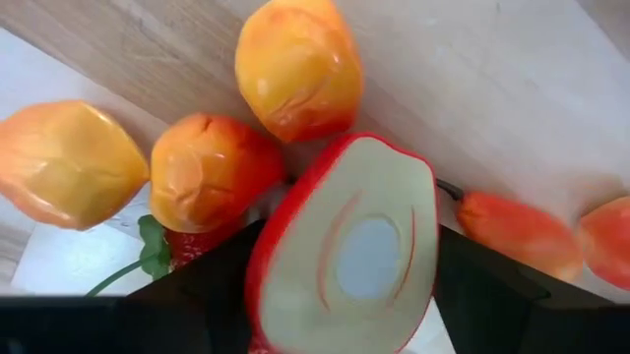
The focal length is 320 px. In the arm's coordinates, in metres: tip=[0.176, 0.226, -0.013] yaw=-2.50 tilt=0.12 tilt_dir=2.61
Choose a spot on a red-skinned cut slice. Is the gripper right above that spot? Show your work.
Red-skinned cut slice: pixel (379, 308)
Where the gripper would land: (346, 233)
Gap right in the image ~ 0.003 m
Gap up in the image ~ 0.001 m
Image right, in the arm's axes = (cos(yaw), sin(yaw)) = (cos(-2.50), sin(-2.50)) = (-0.801, -0.598)
Image up, in the arm's axes = (-sin(yaw), cos(yaw)) = (0.598, -0.801)
Move = gap right * image right + gap up * image up = 0.003 * (-0.801, -0.598) + 0.001 * (0.598, -0.801) = (-0.002, -0.003) m
New position = tip + move = (0.176, 0.226) + (-0.002, -0.003) = (0.174, 0.223) m
Length of the move = sqrt((-0.002)**2 + (-0.003)**2) = 0.004 m
Lined up (within 0.02 m)? 0.004 < 0.02, so yes
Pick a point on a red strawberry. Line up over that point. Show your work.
Red strawberry: pixel (189, 245)
Where the gripper would land: (346, 233)
Gap right in the image ~ -0.047 m
Gap up in the image ~ 0.009 m (measured parallel to the ground, though from here the point appears below the landing spot)
Image right, in the arm's axes = (cos(yaw), sin(yaw)) = (cos(-2.50), sin(-2.50)) = (-0.801, -0.598)
Image up, in the arm's axes = (-sin(yaw), cos(yaw)) = (0.598, -0.801)
Move = gap right * image right + gap up * image up = -0.047 * (-0.801, -0.598) + 0.009 * (0.598, -0.801) = (0.043, 0.021) m
New position = tip + move = (0.176, 0.226) + (0.043, 0.021) = (0.219, 0.247) m
Length of the move = sqrt(0.043**2 + 0.021**2) = 0.048 m
Lined up to begin with (within 0.02 m)? 0.048 >= 0.02, so no
